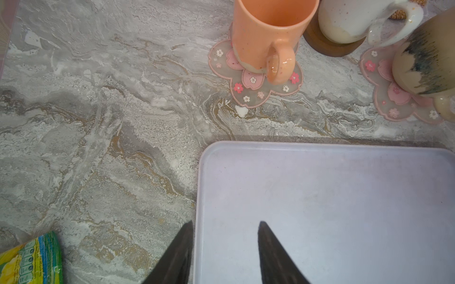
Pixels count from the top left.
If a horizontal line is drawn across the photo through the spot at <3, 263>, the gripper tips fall above it.
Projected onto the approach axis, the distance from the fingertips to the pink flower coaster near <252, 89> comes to 198 mm.
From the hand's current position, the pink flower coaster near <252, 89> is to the right.
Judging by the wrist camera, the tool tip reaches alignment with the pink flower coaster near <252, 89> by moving up.
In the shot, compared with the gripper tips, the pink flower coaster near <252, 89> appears higher.
